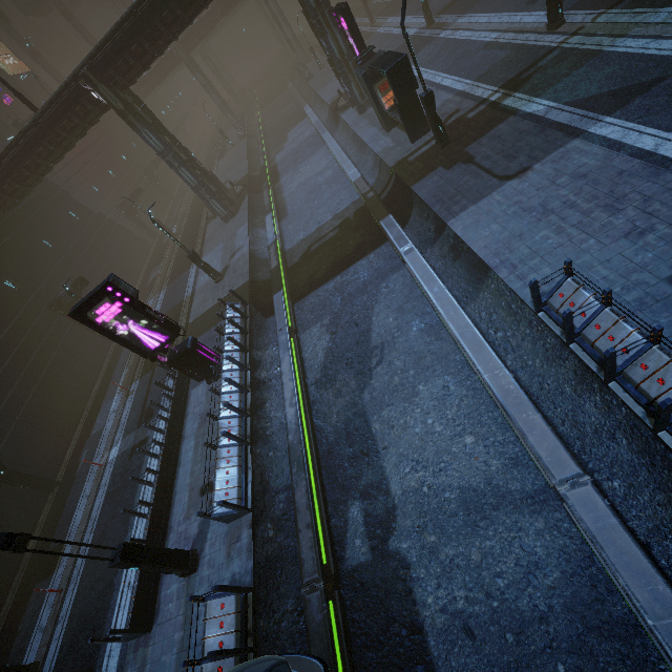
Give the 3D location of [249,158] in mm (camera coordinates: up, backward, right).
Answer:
(20145, -38031, -9805)

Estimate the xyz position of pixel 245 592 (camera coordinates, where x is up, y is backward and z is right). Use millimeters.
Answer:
(-6805, -8906, -2407)

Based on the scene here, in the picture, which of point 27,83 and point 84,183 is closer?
point 84,183

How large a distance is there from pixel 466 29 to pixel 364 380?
85.5 feet

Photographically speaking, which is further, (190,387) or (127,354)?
(127,354)

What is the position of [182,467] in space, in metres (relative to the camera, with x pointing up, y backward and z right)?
(-5.31, -13.55, -6.20)

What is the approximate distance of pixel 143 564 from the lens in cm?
922

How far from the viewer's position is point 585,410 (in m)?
7.78

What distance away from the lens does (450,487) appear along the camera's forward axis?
8.77 m

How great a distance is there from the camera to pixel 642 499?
21.6ft

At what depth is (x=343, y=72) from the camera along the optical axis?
75.5 ft

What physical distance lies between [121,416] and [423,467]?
1765 cm

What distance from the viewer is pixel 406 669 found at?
23.9ft

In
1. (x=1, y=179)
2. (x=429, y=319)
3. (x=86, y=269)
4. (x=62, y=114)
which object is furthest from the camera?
(x=86, y=269)

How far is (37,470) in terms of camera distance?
18812 mm

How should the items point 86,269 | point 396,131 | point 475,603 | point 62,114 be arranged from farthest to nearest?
point 86,269
point 62,114
point 396,131
point 475,603

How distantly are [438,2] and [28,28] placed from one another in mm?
80980

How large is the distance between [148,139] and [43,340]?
15.6 m

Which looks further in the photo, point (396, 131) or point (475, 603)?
point (396, 131)

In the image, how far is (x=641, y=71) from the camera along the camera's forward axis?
11758 mm

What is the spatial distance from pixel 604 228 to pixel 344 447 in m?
9.93

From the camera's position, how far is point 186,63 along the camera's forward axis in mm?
47062

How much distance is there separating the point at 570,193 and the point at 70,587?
23001 mm
